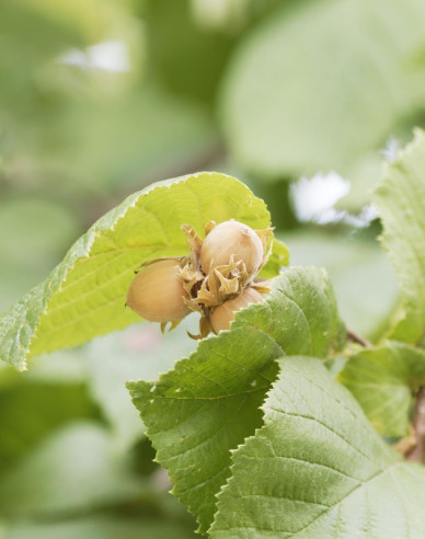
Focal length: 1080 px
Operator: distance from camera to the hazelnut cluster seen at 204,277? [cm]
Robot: 29.4
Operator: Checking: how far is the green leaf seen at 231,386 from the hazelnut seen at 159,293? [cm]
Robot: 3.2
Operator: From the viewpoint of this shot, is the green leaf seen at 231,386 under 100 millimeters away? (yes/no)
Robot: no
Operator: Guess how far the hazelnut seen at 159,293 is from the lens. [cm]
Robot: 29.3
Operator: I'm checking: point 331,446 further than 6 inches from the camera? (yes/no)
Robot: yes
